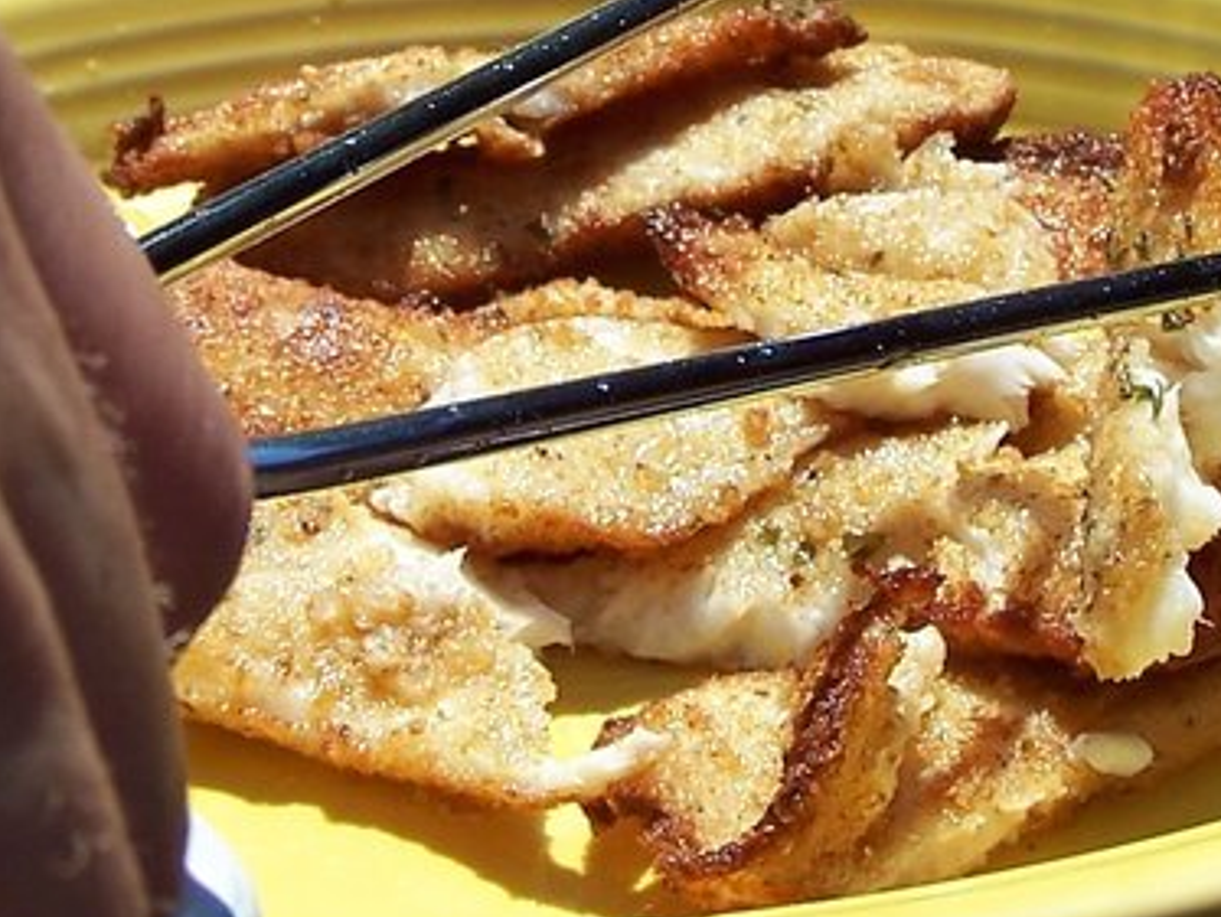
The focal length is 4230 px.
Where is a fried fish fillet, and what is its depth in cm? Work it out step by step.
Position in the image: (641, 171)
Edges: (256, 262), (1007, 79)
Span in pixels = sqrt((1007 - 256)**2 + (262 - 79)**2) = 773 px
True span ~ 12.8 cm
Distance from the camera = focal length * true span / span in pixels = 4230 * 12.8 / 773 = 70.0 cm
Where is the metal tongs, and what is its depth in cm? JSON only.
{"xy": [925, 331], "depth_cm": 56.3}
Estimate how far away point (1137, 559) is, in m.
0.576
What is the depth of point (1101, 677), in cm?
58.7
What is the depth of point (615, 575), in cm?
63.3
